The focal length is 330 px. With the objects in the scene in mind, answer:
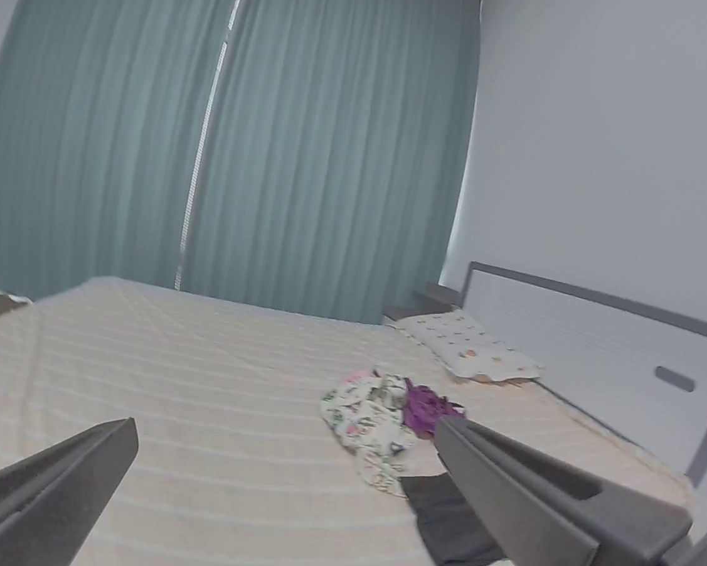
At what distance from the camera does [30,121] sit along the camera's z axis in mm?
1238

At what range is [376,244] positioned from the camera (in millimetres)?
2079

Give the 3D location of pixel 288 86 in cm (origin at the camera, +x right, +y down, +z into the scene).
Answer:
(-34.8, -116.7, 171.5)

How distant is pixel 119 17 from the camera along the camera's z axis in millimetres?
1285

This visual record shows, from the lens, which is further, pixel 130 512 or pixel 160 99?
pixel 160 99

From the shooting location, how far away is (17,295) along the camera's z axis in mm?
1445

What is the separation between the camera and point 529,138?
159.3 centimetres

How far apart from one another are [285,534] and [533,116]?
2.01m

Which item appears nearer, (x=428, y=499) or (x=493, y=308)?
(x=428, y=499)

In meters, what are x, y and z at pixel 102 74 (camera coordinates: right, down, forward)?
(-1.450, -1.267, 1.346)

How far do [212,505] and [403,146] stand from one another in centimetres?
205.4

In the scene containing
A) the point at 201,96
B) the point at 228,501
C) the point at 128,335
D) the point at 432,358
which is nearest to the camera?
the point at 228,501

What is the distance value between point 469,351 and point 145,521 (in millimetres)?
1270

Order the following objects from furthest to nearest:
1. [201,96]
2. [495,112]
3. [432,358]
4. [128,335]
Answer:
[495,112] → [201,96] → [432,358] → [128,335]

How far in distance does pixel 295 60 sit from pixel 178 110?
2.523ft

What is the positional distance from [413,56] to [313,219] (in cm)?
129.4

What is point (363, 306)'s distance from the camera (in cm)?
214.8

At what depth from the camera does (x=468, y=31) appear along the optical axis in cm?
194.8

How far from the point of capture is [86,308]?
923 mm

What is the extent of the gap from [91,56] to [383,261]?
2296 millimetres

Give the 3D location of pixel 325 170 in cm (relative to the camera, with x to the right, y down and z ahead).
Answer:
(-15.6, -67.0, 188.6)

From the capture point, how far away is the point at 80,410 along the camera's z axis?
1.577 ft

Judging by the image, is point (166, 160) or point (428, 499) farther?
point (166, 160)
